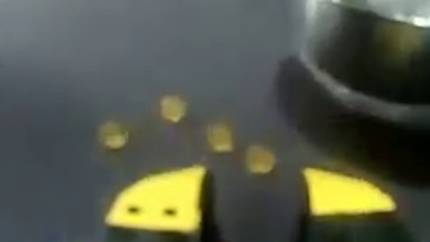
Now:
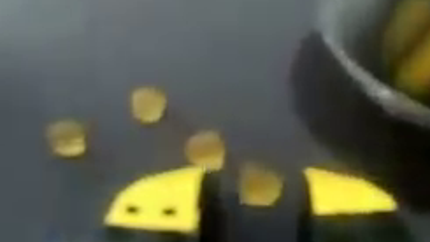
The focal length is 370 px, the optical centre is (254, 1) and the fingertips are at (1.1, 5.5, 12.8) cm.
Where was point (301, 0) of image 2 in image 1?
[280, 32]
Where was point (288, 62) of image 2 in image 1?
[273, 76]
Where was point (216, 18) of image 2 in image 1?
[212, 46]
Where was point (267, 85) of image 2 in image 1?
[260, 94]
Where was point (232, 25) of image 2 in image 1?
[226, 51]
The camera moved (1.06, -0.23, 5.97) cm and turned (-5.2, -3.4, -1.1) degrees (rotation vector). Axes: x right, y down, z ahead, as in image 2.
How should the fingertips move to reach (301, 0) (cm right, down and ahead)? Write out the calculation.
Same point in image 1: (280, 32)
Lens distortion: small
Corrected for the turn = (280, 32) rotated by (5.2, 3.4, 1.1) degrees = (302, -1)
Disparity in x = 302 - 301 = 1 px, too small to triangulate
Depth ≈ 29.8 cm
Right of the camera = (x - centre x) × depth / focal length = (301 - 254) × 29.8 / 370 = 3.8 cm
Down from the camera = (y - centre y) × depth / focal length = (0 - 1) × 29.8 / 370 = -0.1 cm
From the fingertips = (right, down, depth) - fingertips = (3.8, -0.1, 29.8) - (1.1, 5.5, 12.8) = (2.7, -5.6, 17.0) cm
Between the fingers? no
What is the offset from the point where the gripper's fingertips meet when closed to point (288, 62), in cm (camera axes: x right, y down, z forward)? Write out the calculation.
Same point in image 1: (273, 76)
Lens distortion: too large to triangulate
Depth ≈ 21.0 cm
Right of the camera = (x - centre x) × depth / focal length = (288 - 254) × 21.0 / 370 = 1.9 cm
Down from the camera = (y - centre y) × depth / focal length = (62 - 1) × 21.0 / 370 = 3.5 cm
From the fingertips = (right, down, depth) - fingertips = (1.9, 3.5, 21.0) - (1.1, 5.5, 12.8) = (0.8, -2.0, 8.2) cm
Between the fingers? no
